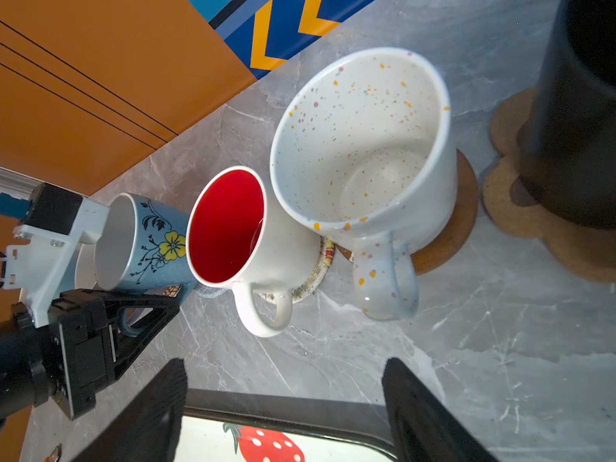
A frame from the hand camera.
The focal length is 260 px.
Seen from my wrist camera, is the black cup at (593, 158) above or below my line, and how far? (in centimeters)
It's 6.4 cm up.
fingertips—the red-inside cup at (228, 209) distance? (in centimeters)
Around 15.9 cm, I'd say.
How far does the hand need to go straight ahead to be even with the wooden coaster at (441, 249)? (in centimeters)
Approximately 8.4 cm.
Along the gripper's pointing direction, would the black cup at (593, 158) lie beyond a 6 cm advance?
No
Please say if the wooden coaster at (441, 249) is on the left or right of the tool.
Should be right.
